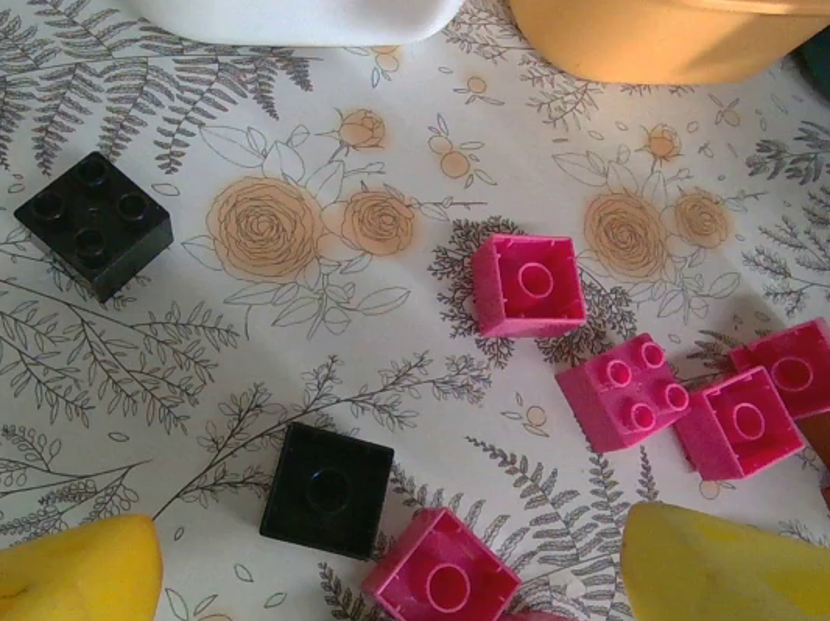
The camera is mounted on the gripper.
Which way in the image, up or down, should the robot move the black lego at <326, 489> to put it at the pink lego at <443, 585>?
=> down
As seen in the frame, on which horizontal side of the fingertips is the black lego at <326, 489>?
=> left
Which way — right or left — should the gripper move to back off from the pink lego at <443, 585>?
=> left
